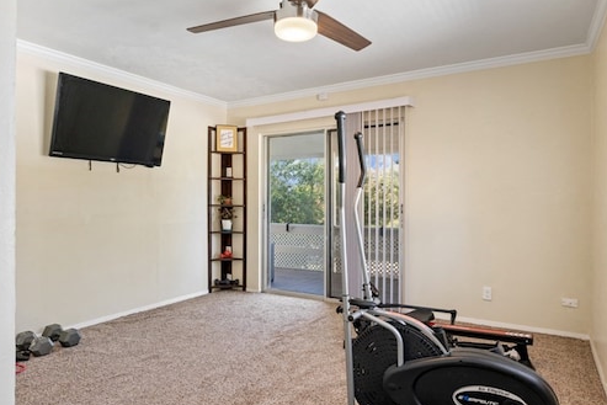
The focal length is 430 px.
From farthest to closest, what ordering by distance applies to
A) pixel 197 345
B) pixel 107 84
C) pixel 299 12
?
pixel 107 84 > pixel 197 345 > pixel 299 12

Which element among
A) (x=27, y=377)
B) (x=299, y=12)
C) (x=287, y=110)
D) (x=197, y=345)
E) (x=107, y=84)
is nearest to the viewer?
(x=299, y=12)

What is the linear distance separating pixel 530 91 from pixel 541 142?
1.47 ft

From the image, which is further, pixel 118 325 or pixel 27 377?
pixel 118 325

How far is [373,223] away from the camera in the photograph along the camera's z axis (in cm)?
436

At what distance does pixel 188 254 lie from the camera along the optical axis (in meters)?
4.93

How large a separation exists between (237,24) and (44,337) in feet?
8.68

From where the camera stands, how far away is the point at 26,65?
338 centimetres

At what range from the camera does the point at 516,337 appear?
2.51 m

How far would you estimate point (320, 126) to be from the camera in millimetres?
4774

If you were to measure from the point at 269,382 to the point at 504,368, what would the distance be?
1510mm

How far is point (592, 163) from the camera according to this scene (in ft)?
11.4

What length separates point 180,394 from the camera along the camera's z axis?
97.3 inches

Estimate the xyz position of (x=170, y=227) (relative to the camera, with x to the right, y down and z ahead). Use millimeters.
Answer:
(-1469, 274, 4695)

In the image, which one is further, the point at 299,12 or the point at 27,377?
the point at 27,377

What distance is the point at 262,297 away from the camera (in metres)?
4.93

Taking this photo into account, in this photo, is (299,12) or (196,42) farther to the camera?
(196,42)

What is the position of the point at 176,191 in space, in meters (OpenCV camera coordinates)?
(-1.42, -0.12, 4.77)

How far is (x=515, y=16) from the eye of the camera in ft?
9.75

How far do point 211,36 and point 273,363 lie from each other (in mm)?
2443

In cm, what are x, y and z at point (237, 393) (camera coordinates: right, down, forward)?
(-39, 113, 249)

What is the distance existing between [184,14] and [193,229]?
2692 millimetres

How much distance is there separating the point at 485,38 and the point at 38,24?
3286mm
